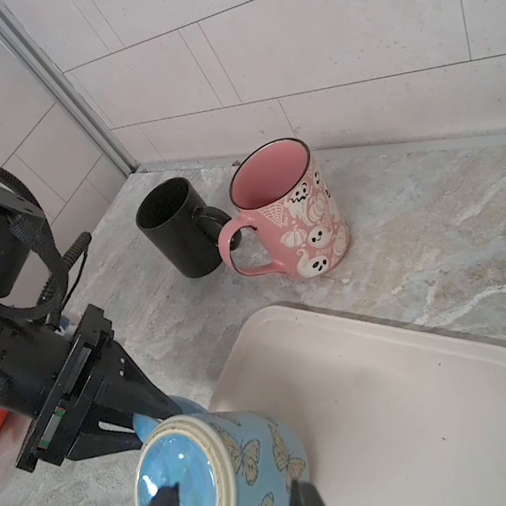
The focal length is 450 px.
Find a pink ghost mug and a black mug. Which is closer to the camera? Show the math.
Pink ghost mug: at (306, 225), depth ≈ 43.4 cm
Black mug: at (178, 222), depth ≈ 52.7 cm
Depths: 43.4 < 52.7
Closer: pink ghost mug
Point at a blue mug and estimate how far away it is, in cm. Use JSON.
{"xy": [231, 458], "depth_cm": 27.0}
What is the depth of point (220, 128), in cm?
70.0
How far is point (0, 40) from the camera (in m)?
0.746
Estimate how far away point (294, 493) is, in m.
0.090
